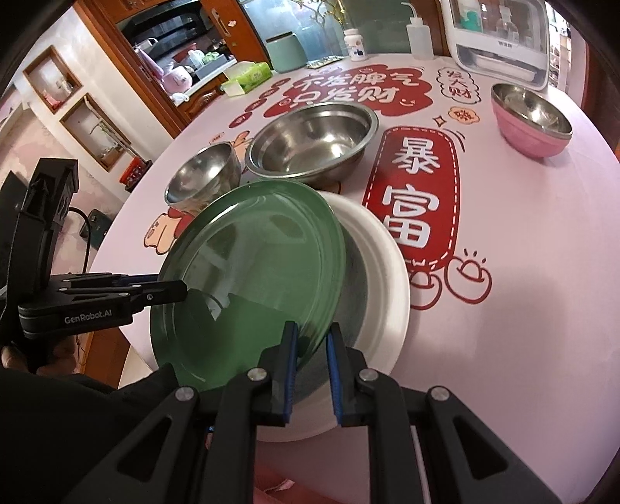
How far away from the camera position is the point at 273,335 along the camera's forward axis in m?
0.139

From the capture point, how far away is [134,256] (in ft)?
1.091

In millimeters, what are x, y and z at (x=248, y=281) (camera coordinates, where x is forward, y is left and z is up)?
(168, 45, -10)

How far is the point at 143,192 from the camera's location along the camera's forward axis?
45.9 cm

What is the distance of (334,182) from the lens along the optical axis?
0.771 ft

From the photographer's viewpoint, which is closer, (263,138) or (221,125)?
(263,138)

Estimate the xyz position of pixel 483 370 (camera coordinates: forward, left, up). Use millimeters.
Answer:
(124, -123, -74)

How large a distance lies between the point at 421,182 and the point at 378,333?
0.161 metres

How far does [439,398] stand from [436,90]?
46.4cm

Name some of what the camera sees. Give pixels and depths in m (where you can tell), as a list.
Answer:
- squeeze bottle (421, 36)
- white plate (380, 278): 0.162 m
- green canister (286, 52)

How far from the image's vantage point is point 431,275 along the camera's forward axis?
0.558 feet

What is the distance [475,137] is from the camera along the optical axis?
21.8cm

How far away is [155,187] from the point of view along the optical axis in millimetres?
432

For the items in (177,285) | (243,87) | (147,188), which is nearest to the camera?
(177,285)

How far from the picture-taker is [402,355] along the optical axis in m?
0.152

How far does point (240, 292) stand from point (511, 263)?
224mm

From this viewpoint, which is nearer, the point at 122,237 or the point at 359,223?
the point at 359,223

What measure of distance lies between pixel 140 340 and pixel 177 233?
0.162 m
